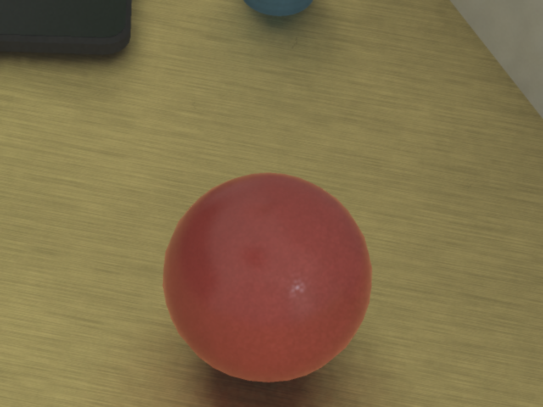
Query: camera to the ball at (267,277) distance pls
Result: 741mm
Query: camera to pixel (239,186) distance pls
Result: 760mm
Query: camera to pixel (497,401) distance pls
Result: 788mm
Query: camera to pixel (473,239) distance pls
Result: 837mm
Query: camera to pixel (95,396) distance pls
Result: 779mm
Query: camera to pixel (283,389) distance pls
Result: 786mm
